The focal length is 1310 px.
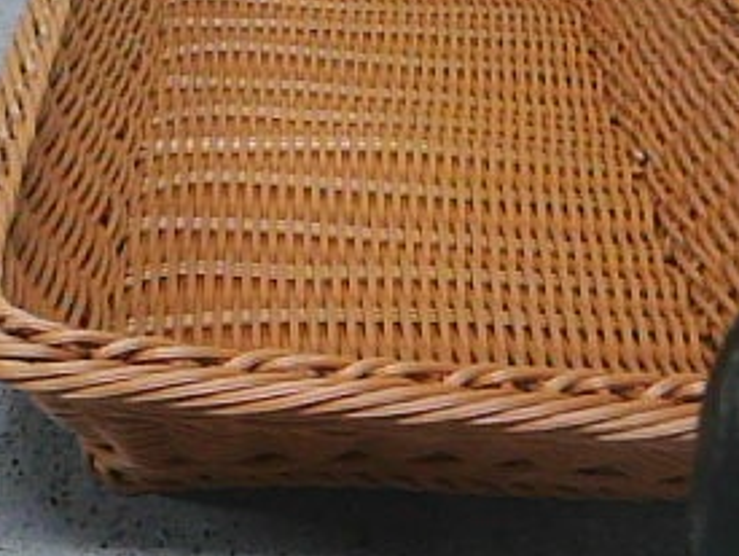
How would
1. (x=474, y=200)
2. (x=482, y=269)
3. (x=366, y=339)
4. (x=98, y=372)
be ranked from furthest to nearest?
(x=474, y=200) > (x=482, y=269) > (x=366, y=339) > (x=98, y=372)

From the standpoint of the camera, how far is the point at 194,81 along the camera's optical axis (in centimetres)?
46.5

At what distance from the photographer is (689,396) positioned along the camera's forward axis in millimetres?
284

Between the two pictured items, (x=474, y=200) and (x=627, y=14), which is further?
(x=627, y=14)

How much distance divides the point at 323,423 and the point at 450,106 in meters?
0.22

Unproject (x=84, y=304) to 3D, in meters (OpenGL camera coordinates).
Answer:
(-0.076, -0.007, -0.348)

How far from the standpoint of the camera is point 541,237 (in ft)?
1.36

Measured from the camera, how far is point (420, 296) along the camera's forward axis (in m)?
0.39

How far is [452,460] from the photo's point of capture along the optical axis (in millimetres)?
317

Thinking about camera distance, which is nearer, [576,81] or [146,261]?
[146,261]

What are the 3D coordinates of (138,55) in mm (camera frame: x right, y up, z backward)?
(-81, 78, -454)

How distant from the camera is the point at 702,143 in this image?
16.87 inches

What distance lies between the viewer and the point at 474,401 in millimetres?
275

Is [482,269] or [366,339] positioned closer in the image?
[366,339]

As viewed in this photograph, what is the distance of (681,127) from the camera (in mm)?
441

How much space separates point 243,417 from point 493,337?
0.12 metres

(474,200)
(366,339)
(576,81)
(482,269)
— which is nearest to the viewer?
(366,339)

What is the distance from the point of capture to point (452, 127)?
46.1 cm

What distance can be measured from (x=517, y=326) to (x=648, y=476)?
0.07 m

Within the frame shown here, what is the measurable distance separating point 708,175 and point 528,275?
0.228 ft

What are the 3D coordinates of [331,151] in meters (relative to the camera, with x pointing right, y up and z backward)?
(-0.013, 0.042, -0.440)

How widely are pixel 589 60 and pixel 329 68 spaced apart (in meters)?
0.10

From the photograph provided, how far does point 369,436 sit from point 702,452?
195 mm
